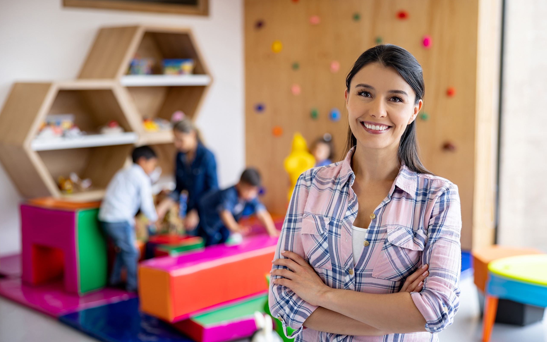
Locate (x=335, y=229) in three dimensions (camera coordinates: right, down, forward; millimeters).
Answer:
(147, 138, 1245)

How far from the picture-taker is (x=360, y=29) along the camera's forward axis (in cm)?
478

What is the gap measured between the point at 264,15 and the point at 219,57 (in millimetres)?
642

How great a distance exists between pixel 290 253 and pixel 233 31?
189 inches

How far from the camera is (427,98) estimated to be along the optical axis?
14.3 feet

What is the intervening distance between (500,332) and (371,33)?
2.81 meters

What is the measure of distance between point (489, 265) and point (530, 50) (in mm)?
2070

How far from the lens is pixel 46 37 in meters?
4.42

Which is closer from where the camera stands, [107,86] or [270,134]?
[107,86]

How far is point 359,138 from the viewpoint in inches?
48.6

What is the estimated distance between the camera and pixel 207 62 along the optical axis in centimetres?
546

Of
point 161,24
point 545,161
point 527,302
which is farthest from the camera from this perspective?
point 161,24

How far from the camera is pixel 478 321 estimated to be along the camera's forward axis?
10.1ft

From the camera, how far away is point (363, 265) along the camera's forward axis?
3.94ft

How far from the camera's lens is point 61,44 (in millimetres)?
4501

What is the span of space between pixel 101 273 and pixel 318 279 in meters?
2.71

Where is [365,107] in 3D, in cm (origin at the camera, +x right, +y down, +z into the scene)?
(21, -15, 121)

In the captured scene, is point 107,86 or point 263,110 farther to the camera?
point 263,110

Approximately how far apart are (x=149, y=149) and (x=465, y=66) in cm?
253

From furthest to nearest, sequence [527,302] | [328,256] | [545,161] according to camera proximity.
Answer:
[545,161], [527,302], [328,256]

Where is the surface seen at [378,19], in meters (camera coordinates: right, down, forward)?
(0.93, -1.33, 4.65)

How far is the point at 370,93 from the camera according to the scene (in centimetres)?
123

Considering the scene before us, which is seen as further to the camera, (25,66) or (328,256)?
(25,66)
